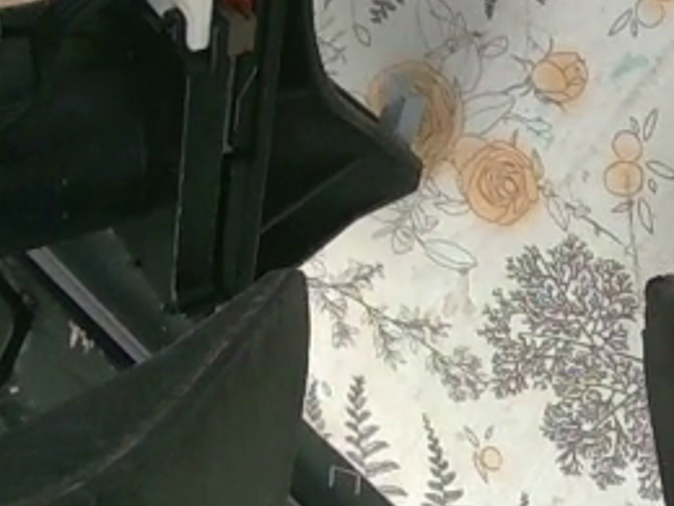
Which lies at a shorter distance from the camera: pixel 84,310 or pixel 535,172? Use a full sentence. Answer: Of pixel 84,310 and pixel 535,172, the lower depth value goes to pixel 535,172.
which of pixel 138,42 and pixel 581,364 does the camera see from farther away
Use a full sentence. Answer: Depth comparison of pixel 138,42 and pixel 581,364: the farther is pixel 581,364.
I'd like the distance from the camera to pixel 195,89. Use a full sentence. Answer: Relative to the camera, pixel 195,89 sits at a depth of 8.9 inches.
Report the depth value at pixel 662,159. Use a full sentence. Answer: The distance between the lens and pixel 662,159 is 11.7 inches.
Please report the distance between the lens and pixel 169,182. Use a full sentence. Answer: Along the camera's viewing axis, pixel 169,182 is 9.6 inches out.
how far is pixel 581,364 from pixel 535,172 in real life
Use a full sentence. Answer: In the real scene, pixel 535,172 and pixel 581,364 are separated by 2.5 inches, point to point.
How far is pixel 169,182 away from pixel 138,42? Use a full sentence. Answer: The actual distance between pixel 169,182 and pixel 138,42 is close to 1.3 inches.
